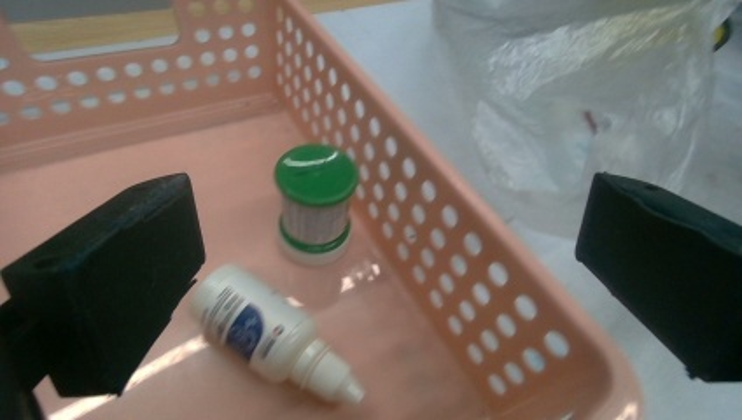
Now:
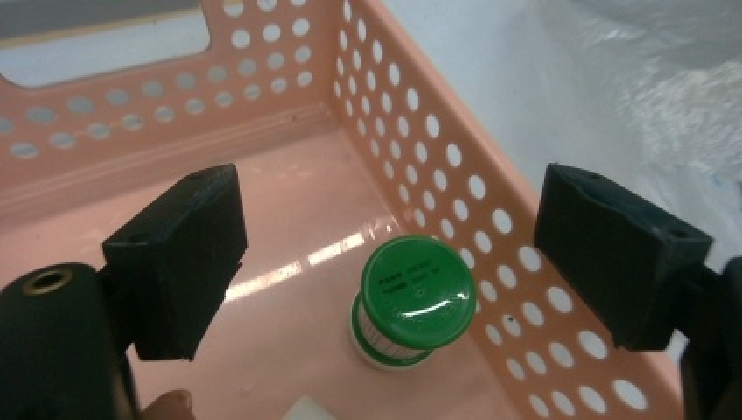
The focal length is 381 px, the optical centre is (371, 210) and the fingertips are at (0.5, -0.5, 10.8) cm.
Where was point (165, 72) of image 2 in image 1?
[144, 57]
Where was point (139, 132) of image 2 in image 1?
[121, 106]
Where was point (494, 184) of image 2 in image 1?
[385, 122]
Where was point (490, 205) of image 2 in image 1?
[381, 133]
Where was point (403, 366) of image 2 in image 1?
[321, 254]
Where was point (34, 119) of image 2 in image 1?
[40, 87]
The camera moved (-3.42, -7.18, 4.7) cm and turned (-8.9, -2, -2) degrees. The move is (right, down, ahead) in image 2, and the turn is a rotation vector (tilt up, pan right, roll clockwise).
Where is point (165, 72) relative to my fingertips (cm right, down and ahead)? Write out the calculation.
Same point in image 1: (144, 57)
Lens distortion: small
Without the rotation = (144, 57) rotated by (8.9, 2, 2) degrees = (151, -21)
Shift in y = -21 - 72 = -93 px
Pixels from centre = -21 - 210 = -231 px
Depth = (focal length * move down - pixels from centre * move ahead) / shift = (381 * (-7.18) - (-231) * 4.7) / (-93) = (-2735.58 - (-1085.7)) / (-93) = -1649.88 / (-93) = 17.7 cm
Right of the camera ~ -9.7 cm
Down from the camera ~ -6.5 cm
Offset = (right, down, depth) - fingertips = (-9.7, -6.5, 17.7) - (0.5, -0.5, 10.8) = (-10.2, -6.0, 6.9) cm
Would the fingertips close on that exact spot? no
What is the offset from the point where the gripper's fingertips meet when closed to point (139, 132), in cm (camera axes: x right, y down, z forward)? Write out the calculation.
Same point in image 1: (121, 106)
Lens distortion: small
Without the rotation = (121, 106) rotated by (8.9, 2, 2) degrees = (131, 33)
Shift in y = 33 - 132 = -99 px
Pixels from centre = 33 - 210 = -177 px
Depth = (focal length * move down - pixels from centre * move ahead) / shift = (381 * (-7.18) - (-177) * 4.7) / (-99) = (-2735.58 - (-831.9)) / (-99) = -1903.68 / (-99) = 19.2 cm
Right of the camera ~ -11.8 cm
Down from the camera ~ -4.0 cm
Offset = (right, down, depth) - fingertips = (-11.8, -4.0, 19.2) - (0.5, -0.5, 10.8) = (-12.3, -3.5, 8.4) cm
Would the fingertips close on that exact spot? no
